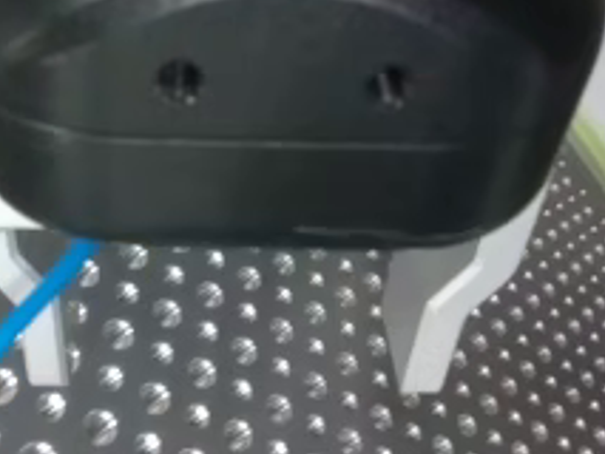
Depth estimate for the spot at pixel (563, 290), please. (Unit: centimetres) Format: JSON
Answer: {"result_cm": 41.0}
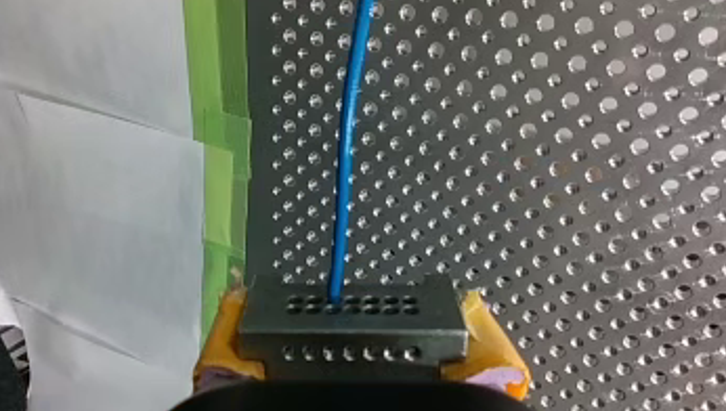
Depth estimate for the grey connector near (351, 309), please. (Unit: centimetres) Format: JSON
Answer: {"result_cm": 12.7}
